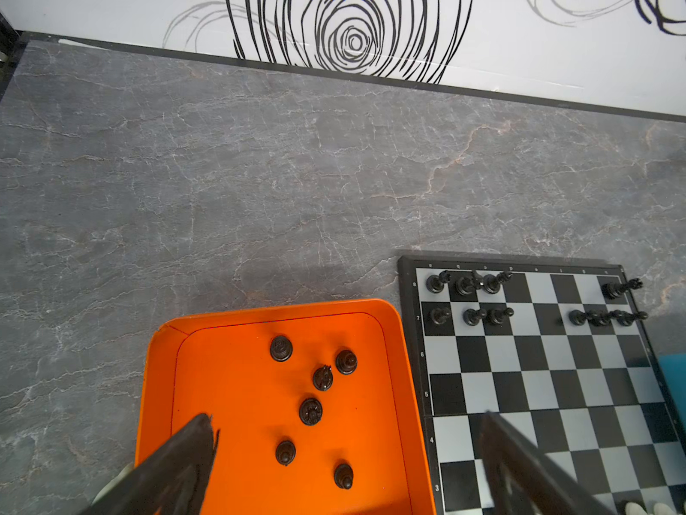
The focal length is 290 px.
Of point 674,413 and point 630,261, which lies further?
point 630,261

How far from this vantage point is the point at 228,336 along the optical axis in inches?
10.10

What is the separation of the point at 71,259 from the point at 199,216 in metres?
0.11

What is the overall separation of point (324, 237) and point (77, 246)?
0.743 ft

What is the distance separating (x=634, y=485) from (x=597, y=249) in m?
0.24

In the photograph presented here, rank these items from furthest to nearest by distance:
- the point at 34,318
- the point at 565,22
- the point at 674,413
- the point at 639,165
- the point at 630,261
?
the point at 639,165, the point at 565,22, the point at 630,261, the point at 674,413, the point at 34,318

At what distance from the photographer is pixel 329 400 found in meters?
0.25

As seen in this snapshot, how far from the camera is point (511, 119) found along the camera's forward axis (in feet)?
1.41

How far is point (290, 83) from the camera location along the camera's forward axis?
15.06 inches

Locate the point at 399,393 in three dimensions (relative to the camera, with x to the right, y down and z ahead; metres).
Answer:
(0.048, 0.108, 0.242)

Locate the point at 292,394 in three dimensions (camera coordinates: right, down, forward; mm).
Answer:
(-43, 110, 247)

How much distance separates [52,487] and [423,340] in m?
0.30

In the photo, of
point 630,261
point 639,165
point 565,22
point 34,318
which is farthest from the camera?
point 639,165

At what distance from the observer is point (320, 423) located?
0.24 meters

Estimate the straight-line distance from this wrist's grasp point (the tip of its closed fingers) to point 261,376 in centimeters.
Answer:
17.7

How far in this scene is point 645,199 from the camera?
414 mm

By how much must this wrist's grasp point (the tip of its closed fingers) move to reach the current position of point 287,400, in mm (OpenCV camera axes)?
(-48, 62, 152)

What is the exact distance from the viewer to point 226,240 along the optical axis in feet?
0.96

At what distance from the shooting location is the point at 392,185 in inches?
13.77

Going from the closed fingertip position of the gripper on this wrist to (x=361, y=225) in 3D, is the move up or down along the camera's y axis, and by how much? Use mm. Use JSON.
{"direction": "up", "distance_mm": 85}

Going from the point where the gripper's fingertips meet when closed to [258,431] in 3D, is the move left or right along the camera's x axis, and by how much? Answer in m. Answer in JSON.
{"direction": "left", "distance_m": 0.070}

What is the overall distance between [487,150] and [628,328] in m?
0.26

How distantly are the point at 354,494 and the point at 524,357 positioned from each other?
19.6 cm

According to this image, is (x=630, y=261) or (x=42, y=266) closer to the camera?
(x=42, y=266)

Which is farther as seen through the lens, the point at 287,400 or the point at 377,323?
the point at 377,323

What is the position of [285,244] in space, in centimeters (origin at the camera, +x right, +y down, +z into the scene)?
(-5.9, -1.2, 30.1)

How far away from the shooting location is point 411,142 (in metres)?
0.38
